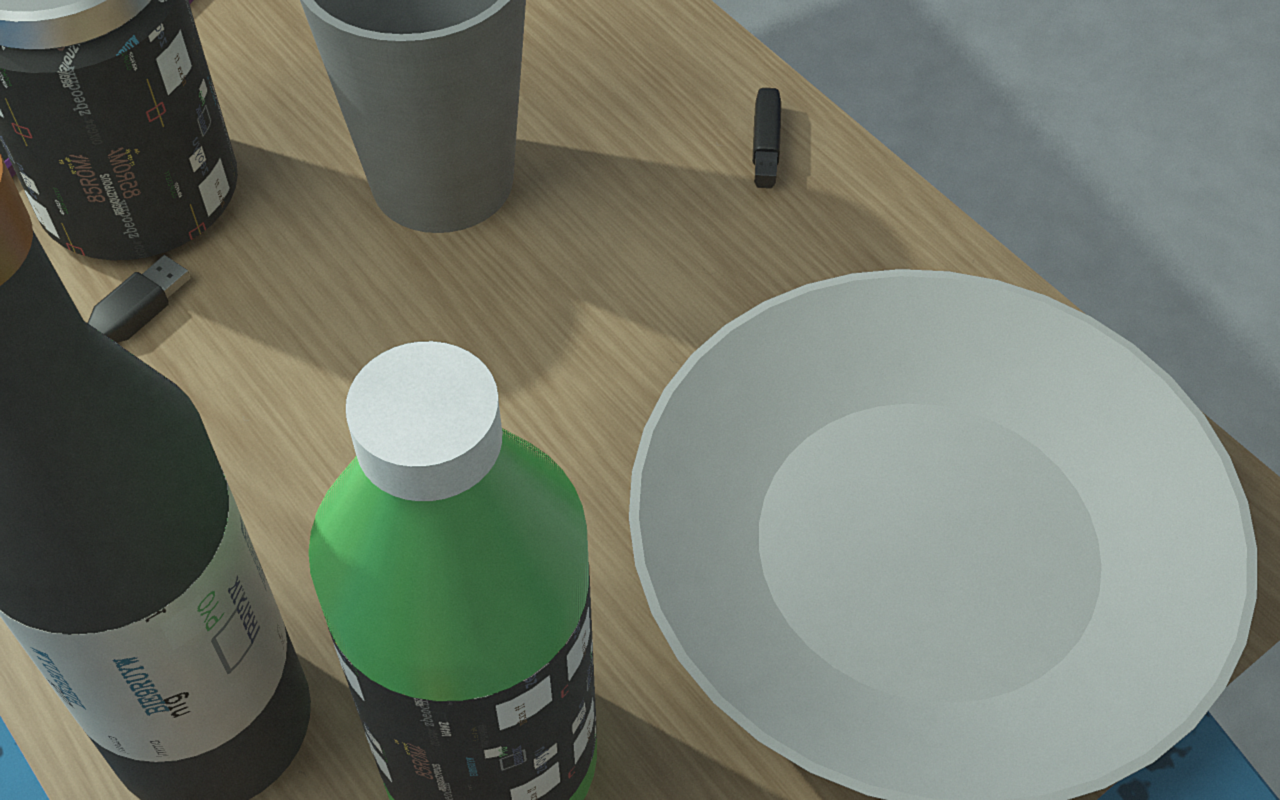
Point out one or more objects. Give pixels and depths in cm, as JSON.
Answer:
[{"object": "plug", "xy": [138, 300], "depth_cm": 53.7}]

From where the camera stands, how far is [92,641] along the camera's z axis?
353 mm

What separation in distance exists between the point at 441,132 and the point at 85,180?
12.0 cm

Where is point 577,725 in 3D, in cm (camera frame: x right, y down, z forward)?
(-1.6, 8.4, 40.2)

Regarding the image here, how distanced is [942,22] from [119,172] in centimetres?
156.1

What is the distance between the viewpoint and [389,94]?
0.50m

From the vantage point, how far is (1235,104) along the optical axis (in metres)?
1.85

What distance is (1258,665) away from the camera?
1435mm

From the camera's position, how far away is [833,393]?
52.0 centimetres

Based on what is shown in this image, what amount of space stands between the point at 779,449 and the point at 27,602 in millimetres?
249

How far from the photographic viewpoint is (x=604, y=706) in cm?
46.4

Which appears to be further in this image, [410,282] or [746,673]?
[410,282]

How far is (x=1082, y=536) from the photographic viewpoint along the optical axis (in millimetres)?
493

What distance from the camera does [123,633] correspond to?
0.35 metres

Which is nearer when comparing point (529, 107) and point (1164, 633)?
point (1164, 633)

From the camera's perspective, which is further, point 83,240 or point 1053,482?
point 83,240

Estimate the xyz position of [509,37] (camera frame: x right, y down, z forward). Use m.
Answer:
(-0.042, -0.117, 0.504)

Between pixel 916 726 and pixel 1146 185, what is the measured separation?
4.765 ft
